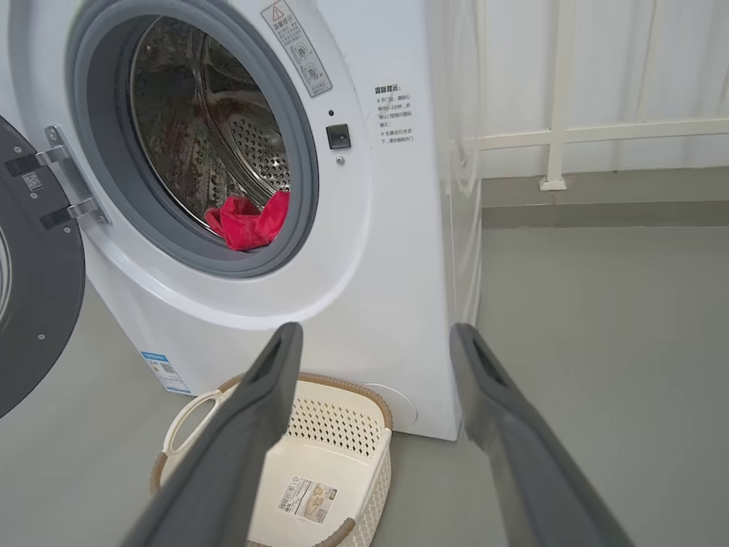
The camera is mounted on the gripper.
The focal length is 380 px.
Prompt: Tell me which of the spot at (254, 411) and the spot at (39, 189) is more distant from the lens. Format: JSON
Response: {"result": "spot at (39, 189)"}

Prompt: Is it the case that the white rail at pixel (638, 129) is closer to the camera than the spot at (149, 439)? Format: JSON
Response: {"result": false}

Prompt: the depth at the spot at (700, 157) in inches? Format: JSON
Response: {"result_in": 39.9}

